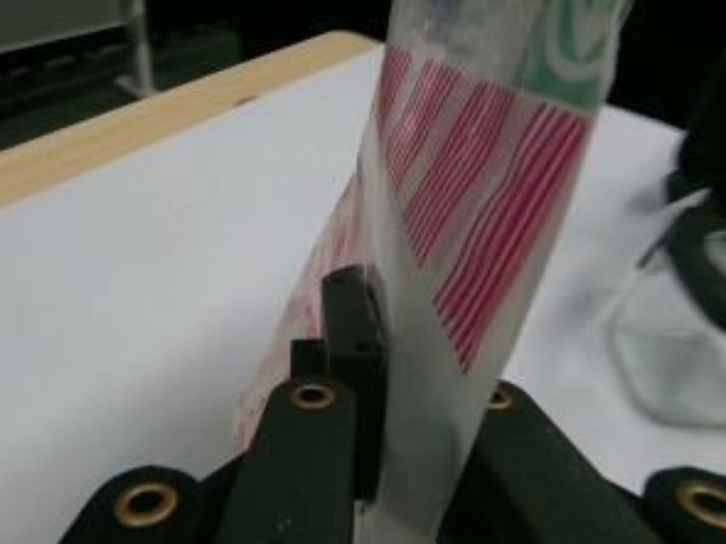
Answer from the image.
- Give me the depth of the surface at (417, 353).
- 3.0 inches or so.
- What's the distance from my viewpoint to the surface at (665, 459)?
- About 10.6 inches.
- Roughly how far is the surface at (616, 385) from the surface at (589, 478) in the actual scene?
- That's roughly 10.4 inches.
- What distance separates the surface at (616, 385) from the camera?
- About 11.7 inches.
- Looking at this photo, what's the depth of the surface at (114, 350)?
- That's 10.4 inches.
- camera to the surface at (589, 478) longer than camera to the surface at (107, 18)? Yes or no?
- No
